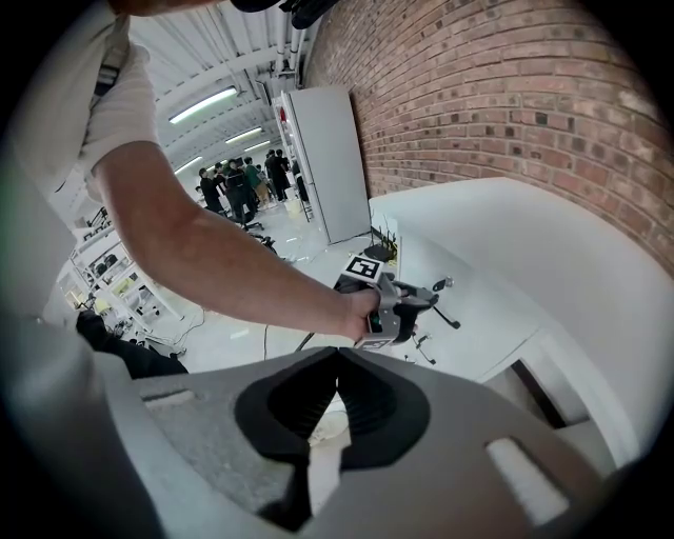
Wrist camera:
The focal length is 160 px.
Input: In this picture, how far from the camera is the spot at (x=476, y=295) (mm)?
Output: 186 mm
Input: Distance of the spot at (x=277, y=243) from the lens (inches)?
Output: 85.1 in
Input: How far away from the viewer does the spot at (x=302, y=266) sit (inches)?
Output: 61.6 in
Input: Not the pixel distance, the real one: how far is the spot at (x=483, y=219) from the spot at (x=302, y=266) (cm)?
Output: 148.7 cm
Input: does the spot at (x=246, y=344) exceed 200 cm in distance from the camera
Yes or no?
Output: no
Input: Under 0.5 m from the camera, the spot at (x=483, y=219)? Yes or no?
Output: yes
